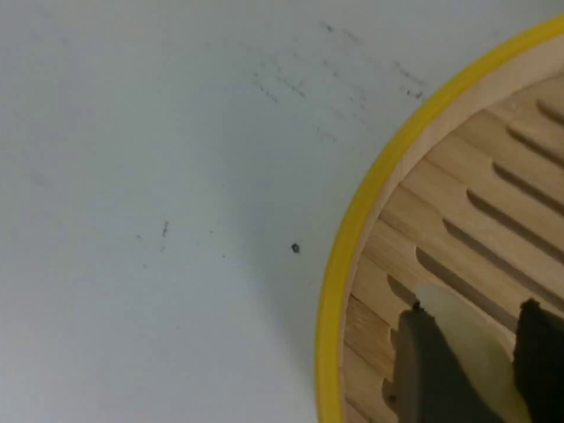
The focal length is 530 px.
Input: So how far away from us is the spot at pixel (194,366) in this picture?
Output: Approx. 23.2 cm.
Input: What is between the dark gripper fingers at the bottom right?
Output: a pale cream object
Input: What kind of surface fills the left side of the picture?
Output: a pale, scuffed flat surface
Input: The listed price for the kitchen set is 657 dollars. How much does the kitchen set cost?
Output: 657 dollars
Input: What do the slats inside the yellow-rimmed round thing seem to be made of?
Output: wood or bamboo
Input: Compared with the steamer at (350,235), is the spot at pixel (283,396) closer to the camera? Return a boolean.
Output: False
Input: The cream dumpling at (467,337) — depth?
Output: Approx. 12.8 cm.
